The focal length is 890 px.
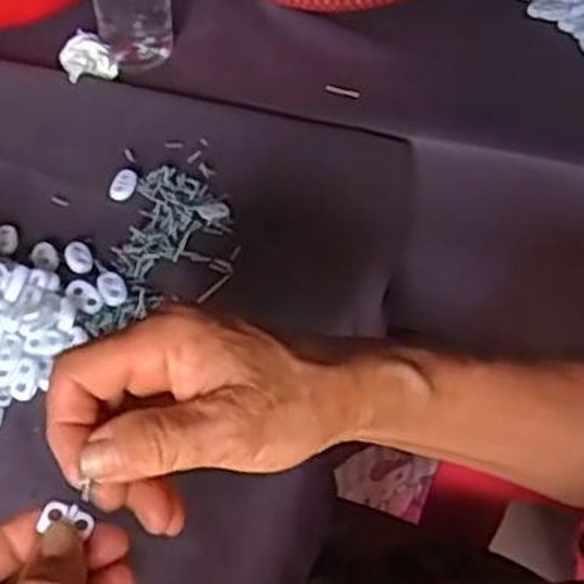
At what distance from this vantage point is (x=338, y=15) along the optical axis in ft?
2.32

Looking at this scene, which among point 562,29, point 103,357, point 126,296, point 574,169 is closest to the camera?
point 103,357

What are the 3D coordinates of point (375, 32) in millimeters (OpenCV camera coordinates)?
(66, -207, 705)

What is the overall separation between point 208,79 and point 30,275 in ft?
0.77

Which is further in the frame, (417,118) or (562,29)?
(562,29)

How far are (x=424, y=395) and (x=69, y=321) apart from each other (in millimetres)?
219

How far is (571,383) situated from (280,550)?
175 millimetres

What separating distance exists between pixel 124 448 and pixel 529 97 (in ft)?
1.46

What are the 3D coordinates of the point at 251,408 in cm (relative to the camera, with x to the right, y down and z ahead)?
(-1.4, 3.9, 30.9)

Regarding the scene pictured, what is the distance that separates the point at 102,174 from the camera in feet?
1.89

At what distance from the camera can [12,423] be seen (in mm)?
453

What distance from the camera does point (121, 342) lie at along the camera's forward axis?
12.29 inches

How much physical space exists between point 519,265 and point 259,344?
0.41 m

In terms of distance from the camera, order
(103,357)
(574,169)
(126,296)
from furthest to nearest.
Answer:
(574,169), (126,296), (103,357)

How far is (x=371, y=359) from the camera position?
338 mm

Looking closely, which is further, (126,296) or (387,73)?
(387,73)

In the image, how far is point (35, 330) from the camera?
0.47 metres

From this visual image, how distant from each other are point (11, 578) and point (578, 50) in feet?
1.82

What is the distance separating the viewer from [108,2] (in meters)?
0.69

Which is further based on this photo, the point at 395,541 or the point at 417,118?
the point at 417,118

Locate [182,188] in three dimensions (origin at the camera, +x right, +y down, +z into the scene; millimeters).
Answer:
(-70, -66, 564)

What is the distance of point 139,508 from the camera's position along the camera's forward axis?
32.6 centimetres

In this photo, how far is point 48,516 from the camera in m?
0.31
